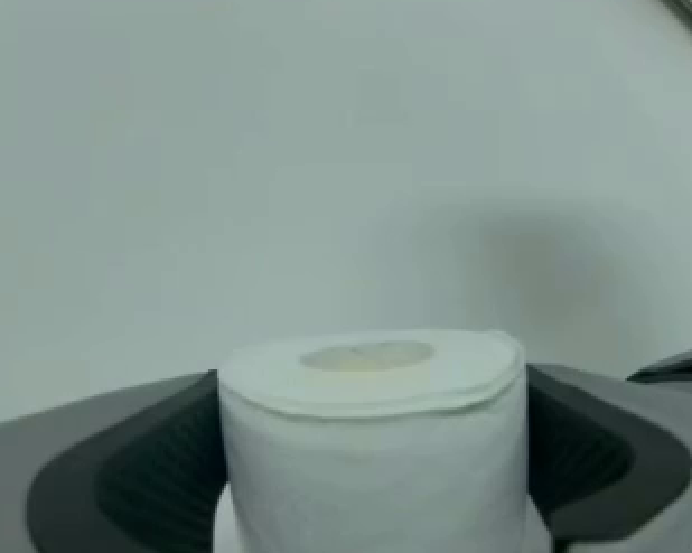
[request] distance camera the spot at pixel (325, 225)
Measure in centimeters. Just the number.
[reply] 19.8
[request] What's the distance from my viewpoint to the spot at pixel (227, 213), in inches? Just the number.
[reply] 7.2
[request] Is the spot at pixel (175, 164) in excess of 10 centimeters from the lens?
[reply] Yes
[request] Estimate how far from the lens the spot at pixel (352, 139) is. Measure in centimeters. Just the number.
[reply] 21.3
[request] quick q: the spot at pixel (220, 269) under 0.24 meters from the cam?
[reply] Yes
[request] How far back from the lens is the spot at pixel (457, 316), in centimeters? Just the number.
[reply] 21.5
